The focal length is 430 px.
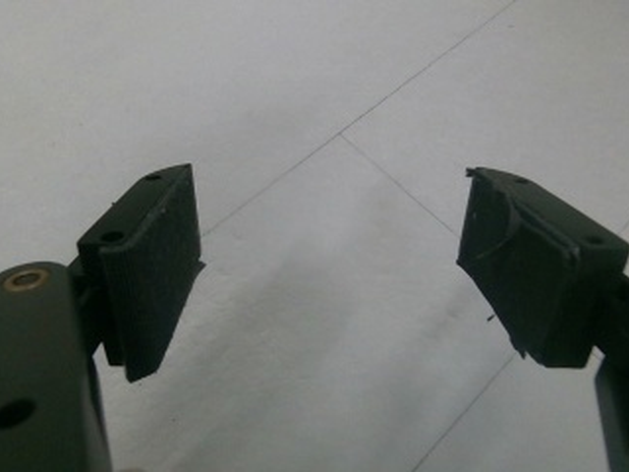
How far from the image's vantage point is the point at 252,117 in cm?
16.3

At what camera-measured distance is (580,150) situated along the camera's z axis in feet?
0.515

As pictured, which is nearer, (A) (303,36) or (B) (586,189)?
(B) (586,189)

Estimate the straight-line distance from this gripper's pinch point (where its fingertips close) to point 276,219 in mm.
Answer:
40

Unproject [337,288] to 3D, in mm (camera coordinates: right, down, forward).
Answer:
(7, 16, 136)

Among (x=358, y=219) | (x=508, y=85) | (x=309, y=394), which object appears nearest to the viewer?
(x=309, y=394)

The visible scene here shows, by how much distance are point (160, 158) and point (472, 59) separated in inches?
5.13

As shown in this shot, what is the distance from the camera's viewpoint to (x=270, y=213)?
14.6 centimetres

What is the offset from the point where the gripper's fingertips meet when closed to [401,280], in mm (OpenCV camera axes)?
(26, 19, 29)

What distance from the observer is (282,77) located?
0.562ft

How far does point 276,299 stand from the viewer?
0.134 metres

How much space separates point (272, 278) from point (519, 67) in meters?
0.132

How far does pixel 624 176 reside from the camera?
0.501 ft

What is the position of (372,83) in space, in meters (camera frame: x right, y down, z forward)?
(0.023, -0.061, 0.171)

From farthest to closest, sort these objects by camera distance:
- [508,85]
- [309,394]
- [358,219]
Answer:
[508,85]
[358,219]
[309,394]

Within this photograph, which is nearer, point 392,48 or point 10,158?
point 10,158

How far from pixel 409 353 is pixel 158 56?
0.152 metres

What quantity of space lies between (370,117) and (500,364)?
0.097 meters

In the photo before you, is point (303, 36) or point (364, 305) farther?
point (303, 36)

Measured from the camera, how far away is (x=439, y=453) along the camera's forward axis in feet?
0.383

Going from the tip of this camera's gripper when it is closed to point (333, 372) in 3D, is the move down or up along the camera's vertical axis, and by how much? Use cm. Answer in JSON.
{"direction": "down", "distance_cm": 4.5}

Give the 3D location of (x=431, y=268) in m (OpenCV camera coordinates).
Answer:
(0.038, 0.010, 0.139)

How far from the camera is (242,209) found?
0.146 metres

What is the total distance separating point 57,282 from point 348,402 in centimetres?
8.3

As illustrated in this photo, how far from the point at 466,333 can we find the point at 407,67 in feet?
0.353

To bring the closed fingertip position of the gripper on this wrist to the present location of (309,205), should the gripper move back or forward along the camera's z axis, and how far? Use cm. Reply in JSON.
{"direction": "forward", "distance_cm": 4.0}

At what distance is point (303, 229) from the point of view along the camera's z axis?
0.144 m
